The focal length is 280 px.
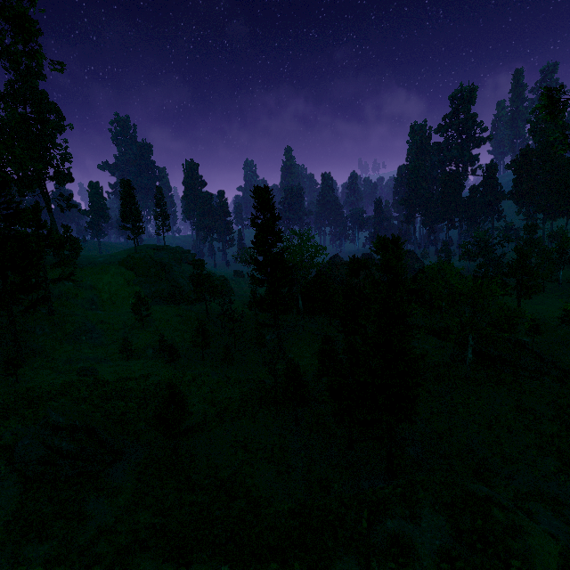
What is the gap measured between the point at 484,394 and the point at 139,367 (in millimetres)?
38372

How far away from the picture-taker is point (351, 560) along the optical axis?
31.8ft

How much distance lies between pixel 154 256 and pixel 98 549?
186ft

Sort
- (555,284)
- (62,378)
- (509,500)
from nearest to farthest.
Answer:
(509,500) → (62,378) → (555,284)

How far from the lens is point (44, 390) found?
93.6ft

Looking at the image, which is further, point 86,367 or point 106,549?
point 86,367

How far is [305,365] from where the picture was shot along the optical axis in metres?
39.9

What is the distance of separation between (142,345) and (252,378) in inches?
735

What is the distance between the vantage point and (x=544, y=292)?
2388 inches

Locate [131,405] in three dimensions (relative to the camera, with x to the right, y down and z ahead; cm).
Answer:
(-1507, 1184, 2795)

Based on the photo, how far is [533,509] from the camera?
43.2 feet

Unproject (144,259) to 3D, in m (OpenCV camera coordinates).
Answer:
(-29.05, -5.26, 59.03)

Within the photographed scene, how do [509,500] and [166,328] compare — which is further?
[166,328]

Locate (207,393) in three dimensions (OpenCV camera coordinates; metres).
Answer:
(-8.62, 12.11, 31.89)

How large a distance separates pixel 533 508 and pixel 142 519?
20.3m

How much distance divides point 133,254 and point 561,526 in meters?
66.1

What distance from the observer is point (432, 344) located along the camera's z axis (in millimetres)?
40906

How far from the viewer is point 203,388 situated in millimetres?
32750

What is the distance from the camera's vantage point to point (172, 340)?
45.9 meters

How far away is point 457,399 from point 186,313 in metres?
45.8

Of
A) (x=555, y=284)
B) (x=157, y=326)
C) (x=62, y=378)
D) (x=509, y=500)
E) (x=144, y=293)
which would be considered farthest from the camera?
(x=555, y=284)

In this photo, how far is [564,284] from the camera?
6359 cm

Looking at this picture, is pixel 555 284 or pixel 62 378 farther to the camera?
pixel 555 284
